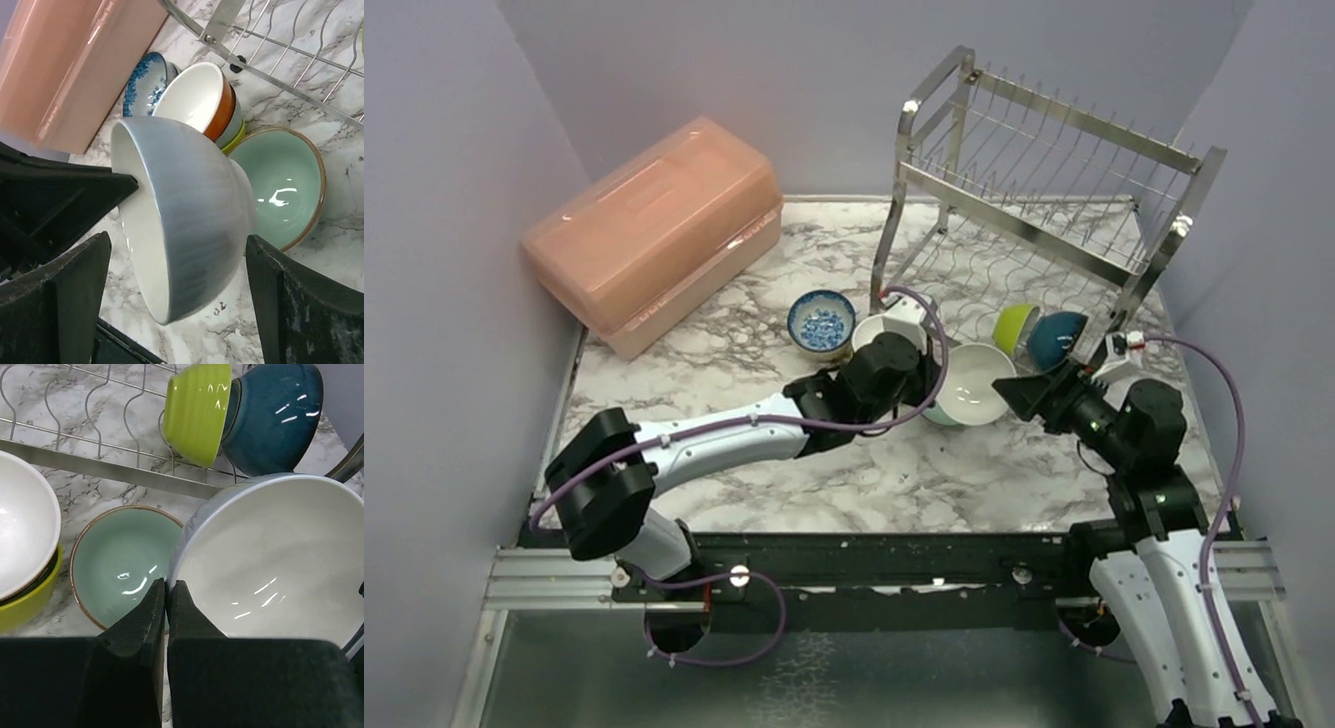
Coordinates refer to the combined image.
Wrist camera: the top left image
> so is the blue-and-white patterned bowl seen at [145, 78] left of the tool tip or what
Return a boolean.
True
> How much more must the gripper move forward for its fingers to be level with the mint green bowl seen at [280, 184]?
151 millimeters.
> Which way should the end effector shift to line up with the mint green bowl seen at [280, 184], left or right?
Right.
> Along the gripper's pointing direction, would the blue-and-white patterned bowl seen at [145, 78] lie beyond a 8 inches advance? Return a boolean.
True
